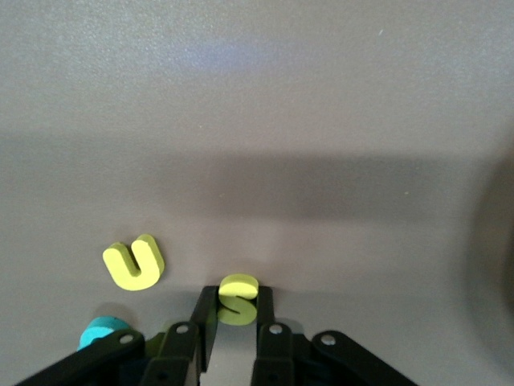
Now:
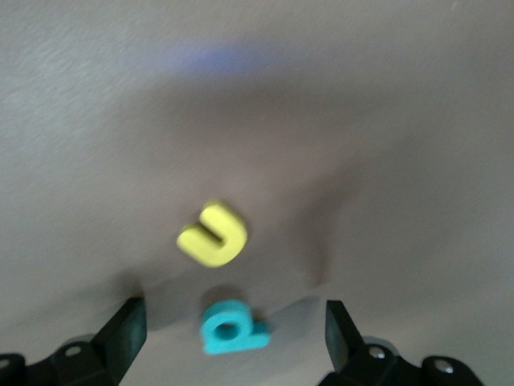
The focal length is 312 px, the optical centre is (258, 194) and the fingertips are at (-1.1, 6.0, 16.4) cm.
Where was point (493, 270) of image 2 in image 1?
out of view
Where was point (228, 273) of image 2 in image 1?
[132, 298]
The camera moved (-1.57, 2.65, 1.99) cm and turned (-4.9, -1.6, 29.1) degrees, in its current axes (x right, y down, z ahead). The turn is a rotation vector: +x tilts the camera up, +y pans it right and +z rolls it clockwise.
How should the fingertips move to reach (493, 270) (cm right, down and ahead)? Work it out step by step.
Match in image 1: out of view, so can't triangulate
Depth by eye ≈ 16.2 cm
Right of the camera = (x − centre x) × depth / focal length = (493 − 258) × 16.2 / 312 = 12.2 cm
Down from the camera = (y − centre y) × depth / focal length = (270 − 194) × 16.2 / 312 = 3.9 cm
From the fingertips = (right, down, depth) − fingertips = (12.2, 3.9, 16.2) − (-1.1, 6.0, 16.4) = (13.3, -2.1, -0.2) cm
Between the fingers? no
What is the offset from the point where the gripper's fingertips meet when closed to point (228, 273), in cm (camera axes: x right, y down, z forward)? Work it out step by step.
Match in image 1: (132, 298)
Lens distortion: small
With the camera's turn undone = (132, 298) rotated by (4.9, 1.6, -29.1) degrees = (203, 313)
Disparity in y = 313 − 273 = 40 px
Pixels from centre = 313 − 194 = 119 px
Depth = (focal length × move down − pixels from centre × move ahead) / disparity = (312 × 2.65 − 119 × 1.99) / 40 = (826.8 − 236.81) / 40 = 589.99 / 40 = 14.7 cm
Right of the camera = (x − centre x) × depth / focal length = (228 − 258) × 14.7 / 312 = -1.4 cm
Down from the camera = (y − centre y) × depth / focal length = (273 − 194) × 14.7 / 312 = 3.7 cm
From the fingertips = (right, down, depth) − fingertips = (-1.4, 3.7, 14.7) − (-1.1, 6.0, 16.4) = (-0.3, -2.3, -1.7) cm
Between the fingers? no
